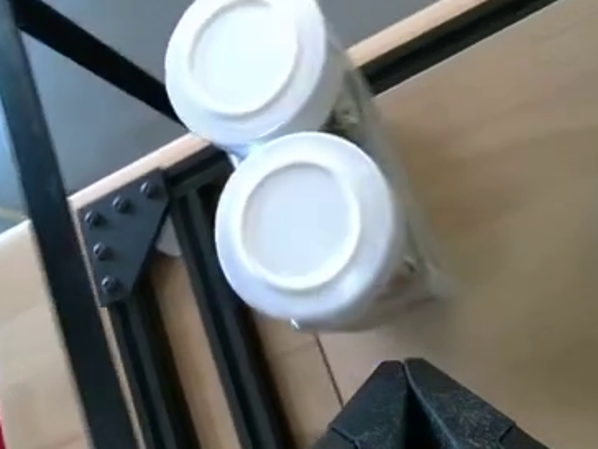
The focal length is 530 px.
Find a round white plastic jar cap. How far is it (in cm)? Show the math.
Location: (308, 214)
Edges: (309, 134), (309, 323)
Size in pixels = 323 - 134 = 189 px
Physical size ≈ 4.4 cm
Depth = focal length * physical size / size in pixels = 530 * 4.4 / 189 = 12.3 cm
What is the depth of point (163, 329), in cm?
29.8
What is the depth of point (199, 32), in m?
0.13
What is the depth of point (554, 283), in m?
0.20
